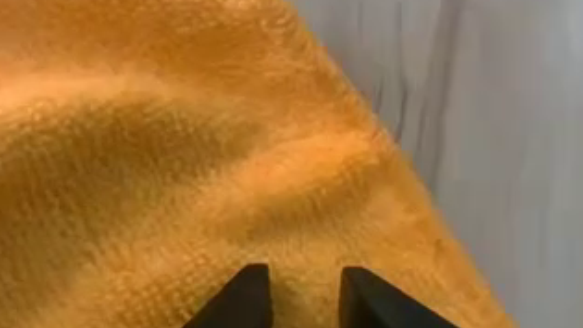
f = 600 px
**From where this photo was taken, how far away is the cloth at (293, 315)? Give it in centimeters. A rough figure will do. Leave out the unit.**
11

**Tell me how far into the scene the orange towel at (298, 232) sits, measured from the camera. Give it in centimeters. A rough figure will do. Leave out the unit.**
12

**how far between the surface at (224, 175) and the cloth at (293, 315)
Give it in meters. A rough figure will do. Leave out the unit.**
0.03

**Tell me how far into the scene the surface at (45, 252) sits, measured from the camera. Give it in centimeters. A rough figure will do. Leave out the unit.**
10

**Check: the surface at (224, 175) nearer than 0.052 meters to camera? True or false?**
false

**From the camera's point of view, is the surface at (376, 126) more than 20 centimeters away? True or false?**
false

